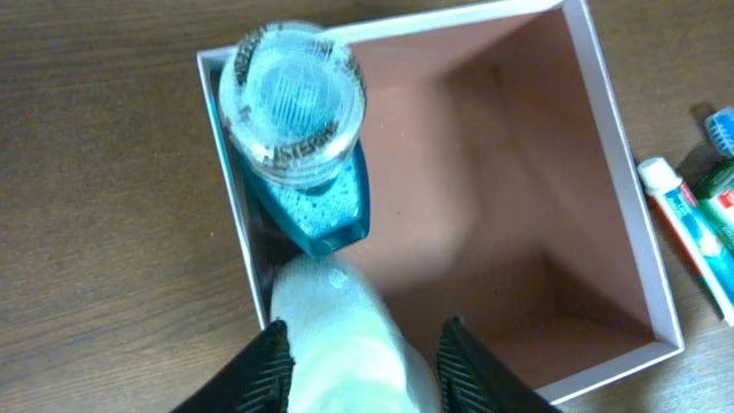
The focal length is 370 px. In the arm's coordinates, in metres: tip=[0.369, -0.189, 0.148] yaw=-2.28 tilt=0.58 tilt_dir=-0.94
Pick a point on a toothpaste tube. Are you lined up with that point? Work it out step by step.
Toothpaste tube: at (712, 258)
Where the gripper would land: (332, 281)
Error right in the picture ≈ 0.287 m
Error up in the picture ≈ 0.016 m
Picture right, in the arm's axes = (cos(yaw), sin(yaw)) = (cos(-2.28), sin(-2.28)) = (-0.651, -0.759)
Picture up, in the arm's axes = (-sin(yaw), cos(yaw)) = (0.759, -0.651)
Move = error right × picture right + error up × picture up = 0.287 × (-0.651, -0.759) + 0.016 × (0.759, -0.651) = (-0.175, -0.228) m
Target = tip + move = (0.369, -0.189) + (-0.175, -0.228) = (0.194, -0.417) m
Distance to move = √((-0.175)² + (-0.228)²) = 0.287 m
Lined up (within 0.02 m)? 0.287 ≥ 0.02, so no
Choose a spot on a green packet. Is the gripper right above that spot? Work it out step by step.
Green packet: at (715, 188)
Where the gripper would land: (332, 281)
Error right in the picture ≈ 0.287 m
Error up in the picture ≈ 0.068 m
Picture right, in the arm's axes = (cos(yaw), sin(yaw)) = (cos(-2.28), sin(-2.28)) = (-0.651, -0.759)
Picture up, in the arm's axes = (-sin(yaw), cos(yaw)) = (0.759, -0.651)
Move = error right × picture right + error up × picture up = 0.287 × (-0.651, -0.759) + 0.068 × (0.759, -0.651) = (-0.135, -0.262) m
Target = tip + move = (0.369, -0.189) + (-0.135, -0.262) = (0.234, -0.451) m
Distance to move = √((-0.135)² + (-0.262)²) = 0.295 m
Lined up (within 0.02 m)? 0.295 ≥ 0.02, so no
